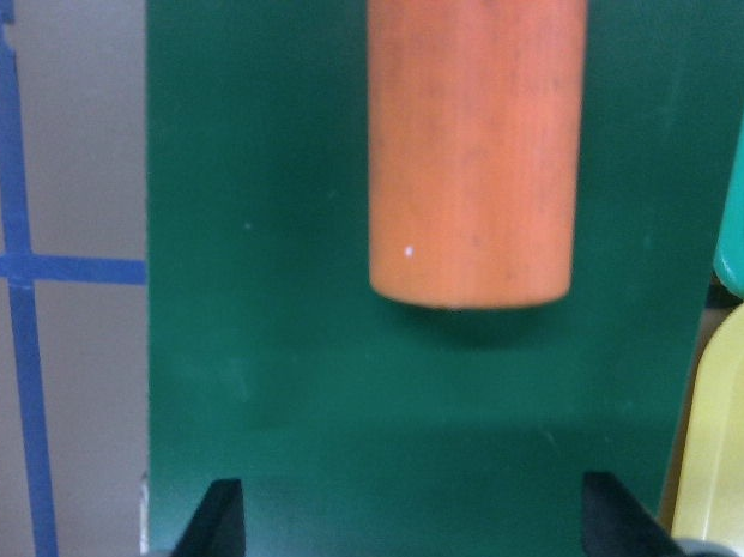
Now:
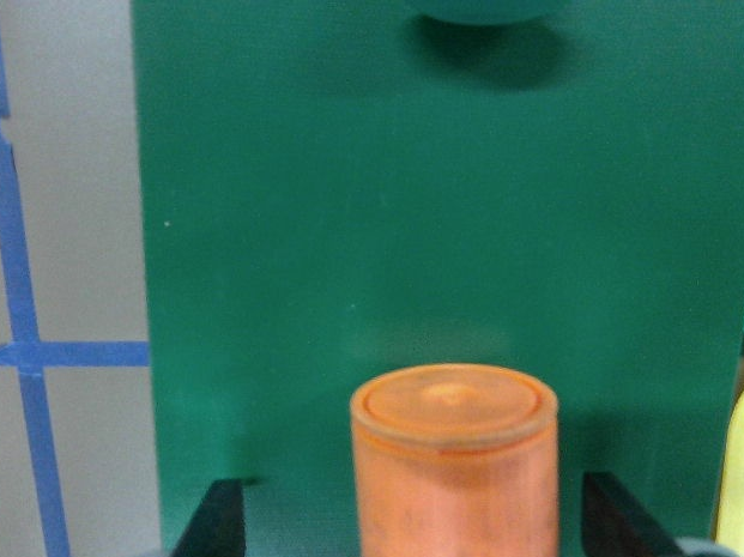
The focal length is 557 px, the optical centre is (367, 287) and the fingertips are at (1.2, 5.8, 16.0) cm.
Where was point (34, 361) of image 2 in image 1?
[25, 273]
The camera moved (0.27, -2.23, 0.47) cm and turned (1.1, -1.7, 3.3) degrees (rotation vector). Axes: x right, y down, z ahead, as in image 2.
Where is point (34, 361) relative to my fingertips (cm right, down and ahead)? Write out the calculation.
In image 1: (25, 273)
Lens distortion: small
Corrected for the turn = (25, 273) rotated by (-1.1, 1.7, -3.3) degrees = (47, 303)
Disparity in y = 303 - 361 = -58 px
Pixels from centre = 303 - 287 = 16 px
Depth = (focal length * move down - pixels from centre * move ahead) / disparity = (557 * (-2.23) - 16 * 0.47) / (-58) = (-1242.11 - 7.52) / (-58) = -1249.63 / (-58) = 21.5 cm
Right of the camera = (x - centre x) * depth / focal length = (34 - 367) * 21.5 / 557 = -12.9 cm
Down from the camera = (y - centre y) * depth / focal length = (361 - 287) * 21.5 / 557 = 2.9 cm
From the fingertips = (right, down, depth) - fingertips = (-12.9, 2.9, 21.5) - (1.2, 5.8, 16.0) = (-14.1, -2.9, 5.5) cm
Between the fingers? no
